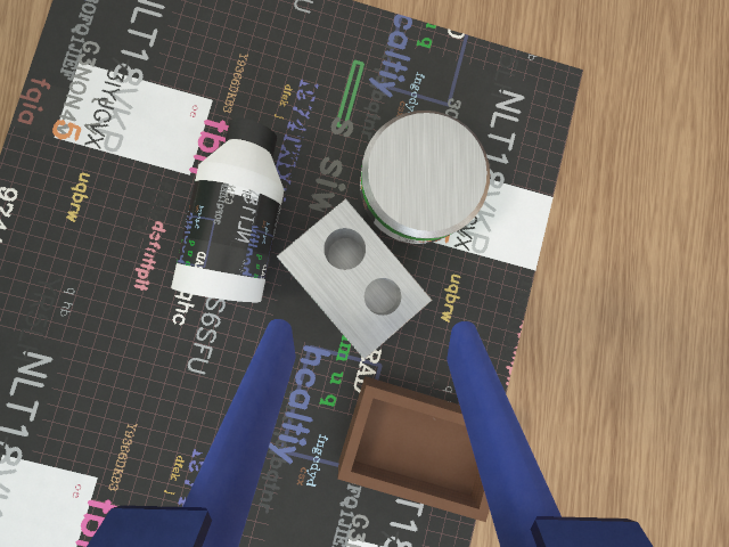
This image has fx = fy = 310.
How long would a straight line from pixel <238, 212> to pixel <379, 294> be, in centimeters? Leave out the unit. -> 9.7
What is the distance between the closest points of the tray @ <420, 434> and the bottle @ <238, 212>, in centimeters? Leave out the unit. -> 8.8
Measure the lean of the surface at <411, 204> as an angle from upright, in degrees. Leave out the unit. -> 90
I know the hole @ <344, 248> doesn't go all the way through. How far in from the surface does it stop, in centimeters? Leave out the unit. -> 3.8
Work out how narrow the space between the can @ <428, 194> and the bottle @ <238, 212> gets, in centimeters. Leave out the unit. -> 5.2
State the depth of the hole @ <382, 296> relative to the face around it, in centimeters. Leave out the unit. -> 1.8
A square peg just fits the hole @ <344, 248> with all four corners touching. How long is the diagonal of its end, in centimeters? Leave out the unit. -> 2.4
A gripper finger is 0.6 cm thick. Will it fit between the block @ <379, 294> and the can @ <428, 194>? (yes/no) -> yes
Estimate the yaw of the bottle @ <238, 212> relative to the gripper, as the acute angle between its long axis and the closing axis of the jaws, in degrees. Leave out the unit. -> 80
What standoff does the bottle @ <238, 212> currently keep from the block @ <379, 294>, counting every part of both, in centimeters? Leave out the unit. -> 1.0
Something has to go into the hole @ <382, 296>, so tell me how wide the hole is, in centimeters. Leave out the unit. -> 2.2
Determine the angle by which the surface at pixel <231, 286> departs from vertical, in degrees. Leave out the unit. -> 55
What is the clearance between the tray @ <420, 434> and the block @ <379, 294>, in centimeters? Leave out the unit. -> 2.3
